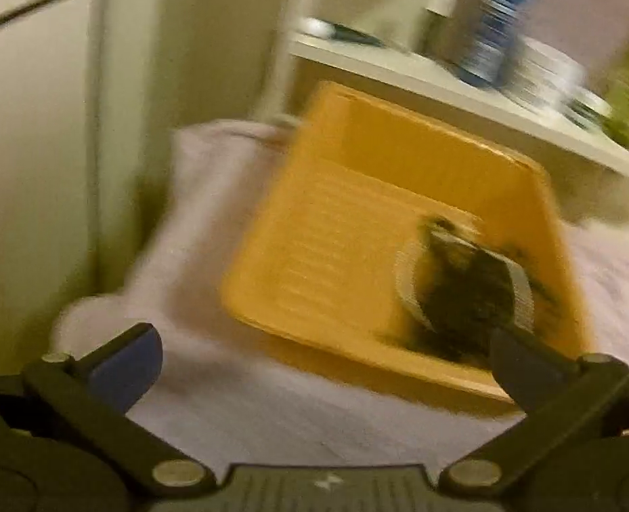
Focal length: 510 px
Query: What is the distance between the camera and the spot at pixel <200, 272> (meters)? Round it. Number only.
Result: 0.31
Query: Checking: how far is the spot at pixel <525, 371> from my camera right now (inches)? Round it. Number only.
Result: 4
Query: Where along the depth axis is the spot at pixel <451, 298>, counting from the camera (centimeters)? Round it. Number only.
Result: 30
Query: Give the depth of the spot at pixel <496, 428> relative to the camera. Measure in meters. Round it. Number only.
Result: 0.28
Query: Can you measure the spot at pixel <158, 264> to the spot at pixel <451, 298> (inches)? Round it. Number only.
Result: 7
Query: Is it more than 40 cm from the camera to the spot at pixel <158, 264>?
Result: No.
